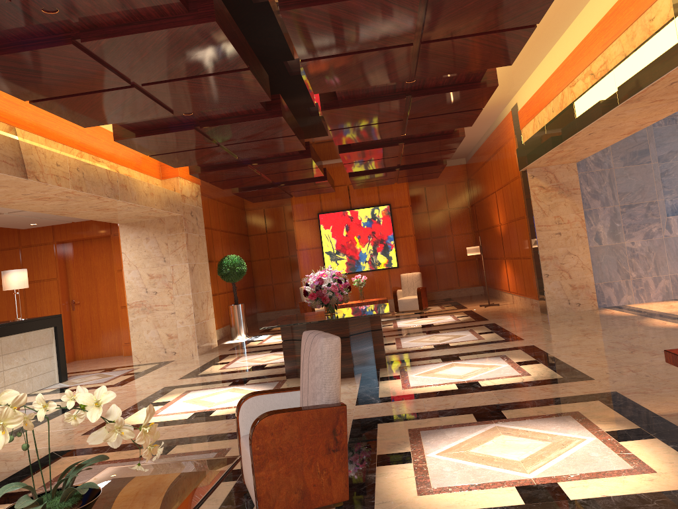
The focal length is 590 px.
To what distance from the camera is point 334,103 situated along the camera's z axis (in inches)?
283

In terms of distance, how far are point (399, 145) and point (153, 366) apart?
590 cm

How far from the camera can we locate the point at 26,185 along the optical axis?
6.78 meters

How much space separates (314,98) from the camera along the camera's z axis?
382 inches

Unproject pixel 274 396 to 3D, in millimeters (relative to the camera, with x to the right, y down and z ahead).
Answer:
(-427, 1096, 3885)

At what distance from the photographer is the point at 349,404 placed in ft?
19.0

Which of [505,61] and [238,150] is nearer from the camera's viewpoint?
[505,61]

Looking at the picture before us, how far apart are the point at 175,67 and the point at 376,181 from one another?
923 cm

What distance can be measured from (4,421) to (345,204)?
14.1 m

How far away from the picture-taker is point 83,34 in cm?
444

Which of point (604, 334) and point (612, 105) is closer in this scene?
point (612, 105)

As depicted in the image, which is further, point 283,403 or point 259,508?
point 283,403

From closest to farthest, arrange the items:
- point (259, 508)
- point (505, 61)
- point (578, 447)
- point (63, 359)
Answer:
point (259, 508)
point (578, 447)
point (505, 61)
point (63, 359)

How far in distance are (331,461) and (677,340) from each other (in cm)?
539

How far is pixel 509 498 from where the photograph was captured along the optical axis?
3197mm

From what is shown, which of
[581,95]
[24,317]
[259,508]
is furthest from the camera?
[24,317]

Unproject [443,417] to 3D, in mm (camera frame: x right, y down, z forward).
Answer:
(879, 1564, 4917)

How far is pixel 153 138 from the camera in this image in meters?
7.49

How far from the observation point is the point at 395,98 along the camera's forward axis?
7143 mm

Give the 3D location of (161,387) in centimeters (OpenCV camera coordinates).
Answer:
(-248, 218, 820)

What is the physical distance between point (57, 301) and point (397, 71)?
10188 millimetres

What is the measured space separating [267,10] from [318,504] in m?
4.93

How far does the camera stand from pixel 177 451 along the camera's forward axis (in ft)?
16.2
